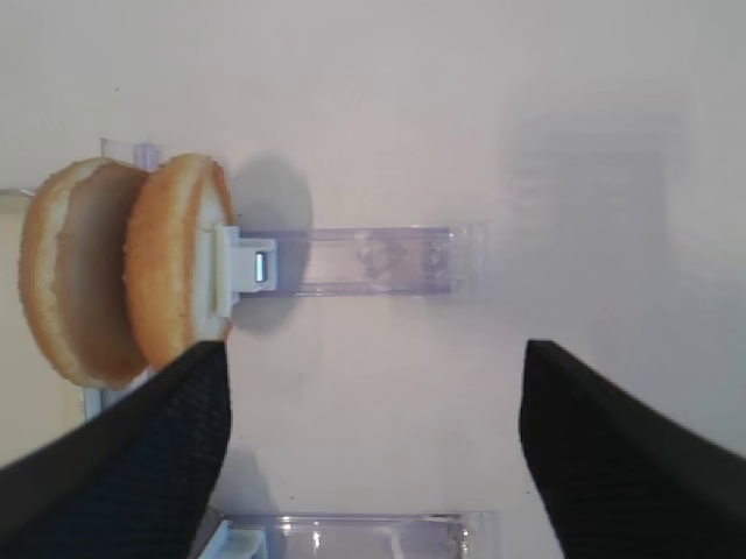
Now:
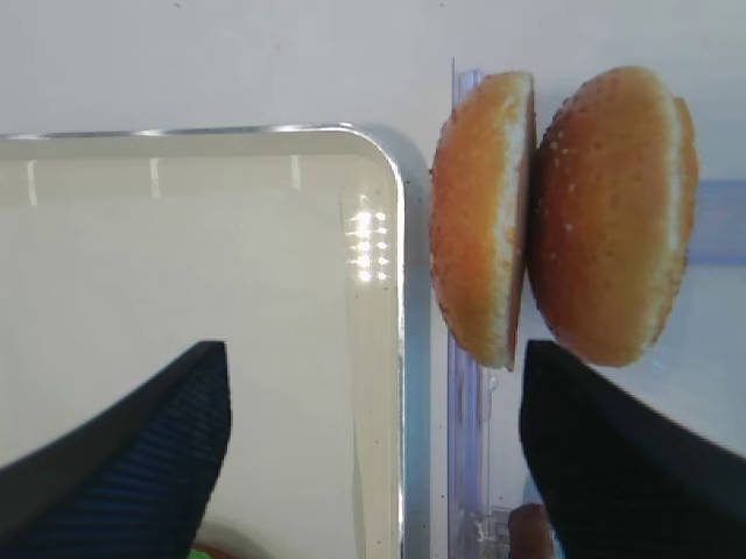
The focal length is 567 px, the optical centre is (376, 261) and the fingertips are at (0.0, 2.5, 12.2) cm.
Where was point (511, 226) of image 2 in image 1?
[51, 280]
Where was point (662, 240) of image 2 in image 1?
[167, 285]
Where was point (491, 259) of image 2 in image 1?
[39, 305]
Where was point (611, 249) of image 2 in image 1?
[139, 294]
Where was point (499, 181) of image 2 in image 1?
[40, 247]
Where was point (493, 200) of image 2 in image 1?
[36, 262]
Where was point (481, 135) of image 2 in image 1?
[37, 212]
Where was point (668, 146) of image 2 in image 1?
[172, 218]
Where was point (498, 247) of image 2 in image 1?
[43, 296]
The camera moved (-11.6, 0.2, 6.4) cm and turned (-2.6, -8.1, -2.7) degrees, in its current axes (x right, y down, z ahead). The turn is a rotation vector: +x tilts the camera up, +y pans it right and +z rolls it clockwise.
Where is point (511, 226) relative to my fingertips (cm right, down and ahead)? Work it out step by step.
Same point in image 1: (51, 280)
Lens distortion: small
With the camera's turn undone = (51, 280) rotated by (2.6, 8.1, 2.7) degrees = (150, 241)
Disparity in x = 150 - 511 = -361 px
Pixels from centre = 150 - 376 = -226 px
Depth = (focal length * move right - pixels from centre * move ahead) / disparity = (567 * (-11.6) - (-226) * 6.4) / (-361) = (-6577.2 - (-1446.4)) / (-361) = -5130.8 / (-361) = 14.2 cm
Right of the camera = (x - centre x) * depth / focal length = (511 - 376) * 14.2 / 567 = 3.4 cm
Down from the camera = (y - centre y) * depth / focal length = (226 - 261) * 14.2 / 567 = -0.9 cm
Offset = (right, down, depth) - fingertips = (3.4, -0.9, 14.2) - (0.0, 2.5, 12.2) = (3.4, -3.4, 2.0) cm
Between the fingers? no
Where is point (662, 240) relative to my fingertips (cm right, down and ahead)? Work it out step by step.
Same point in image 1: (167, 285)
Lens distortion: small
With the camera's turn undone = (167, 285) rotated by (2.6, 8.1, 2.7) degrees = (254, 251)
Disparity in x = 254 - 662 = -408 px
Pixels from centre = 254 - 376 = -122 px
Depth = (focal length * move right - pixels from centre * move ahead) / disparity = (567 * (-11.6) - (-122) * 6.4) / (-408) = (-6577.2 - (-780.8)) / (-408) = -5796.4 / (-408) = 14.2 cm
Right of the camera = (x - centre x) * depth / focal length = (662 - 376) * 14.2 / 567 = 7.2 cm
Down from the camera = (y - centre y) * depth / focal length = (240 - 261) * 14.2 / 567 = -0.5 cm
Offset = (right, down, depth) - fingertips = (7.2, -0.5, 14.2) - (0.0, 2.5, 12.2) = (7.2, -3.0, 2.0) cm
Between the fingers? no
